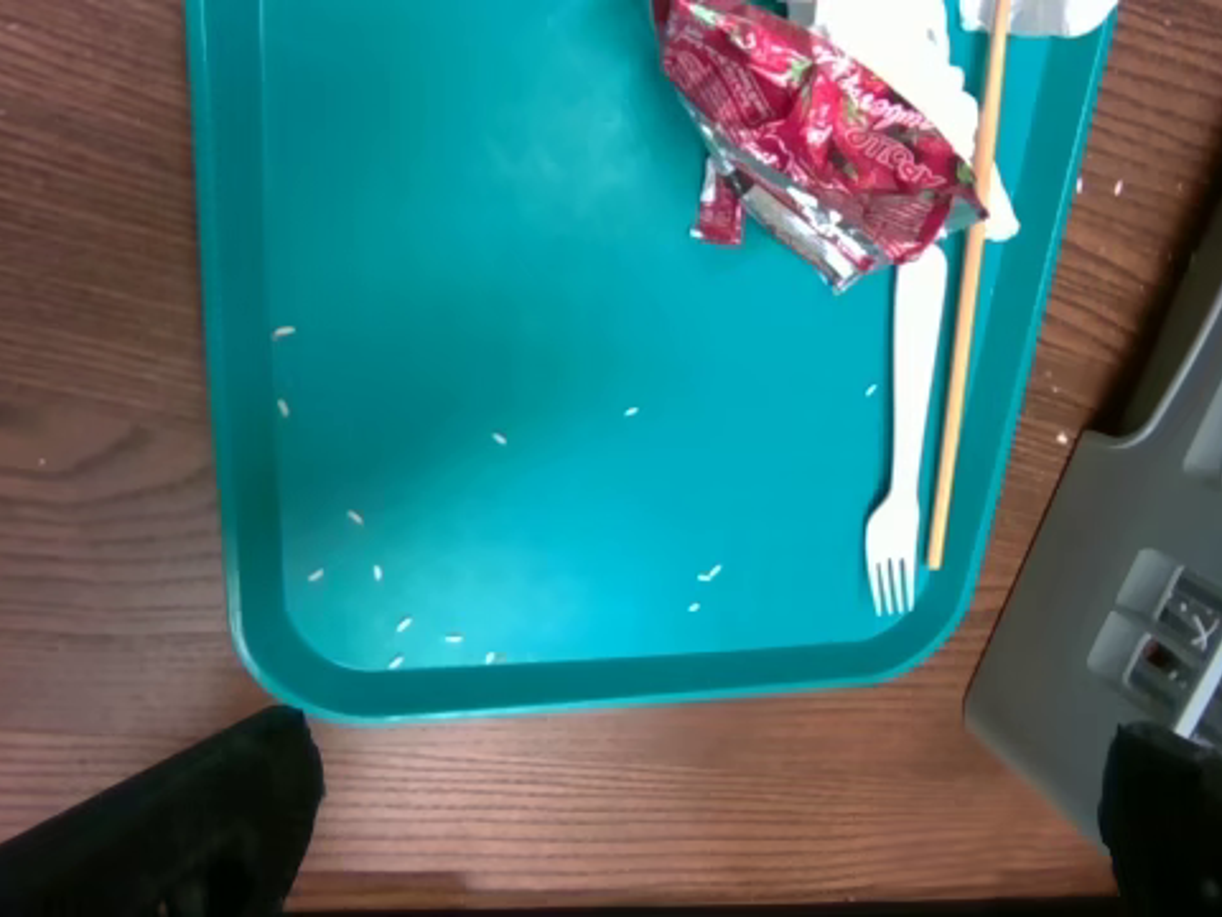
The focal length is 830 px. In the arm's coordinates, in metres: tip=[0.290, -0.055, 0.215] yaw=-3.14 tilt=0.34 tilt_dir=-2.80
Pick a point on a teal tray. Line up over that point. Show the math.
Teal tray: pixel (451, 156)
Where the gripper would land: (516, 354)
Error right in the image: about -0.016 m
Error up in the image: about 0.066 m
Image right, in the arm's axes = (cos(yaw), sin(yaw)) = (cos(-3.14), sin(-3.14)) = (-1.000, -0.002)
Image up, in the arm's axes = (-sin(yaw), cos(yaw)) = (0.002, -1.000)
Move = error right * image right + error up * image up = -0.016 * (-1.000, -0.002) + 0.066 * (0.002, -1.000) = (0.016, -0.066) m
New position = tip + move = (0.290, -0.055) + (0.016, -0.066) = (0.306, -0.121) m
Length of the move = sqrt(0.016^2 + (-0.066)^2) = 0.068 m
Lined up already (within 0.02 m)? 0.068 >= 0.02, so no
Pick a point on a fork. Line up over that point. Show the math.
Fork: pixel (894, 520)
Where the gripper would land: (516, 354)
Error right in the image: about 0.155 m
Error up in the image: about -0.081 m
Image right, in the arm's axes = (cos(yaw), sin(yaw)) = (cos(-3.14), sin(-3.14)) = (-1.000, -0.002)
Image up, in the arm's axes = (-sin(yaw), cos(yaw)) = (0.002, -1.000)
Move = error right * image right + error up * image up = 0.155 * (-1.000, -0.002) + (-0.081) * (0.002, -1.000) = (-0.155, 0.081) m
New position = tip + move = (0.290, -0.055) + (-0.155, 0.081) = (0.135, 0.026) m
Length of the move = sqrt((-0.155)^2 + 0.081^2) = 0.175 m
Lined up already (within 0.02 m)? 0.175 >= 0.02, so no
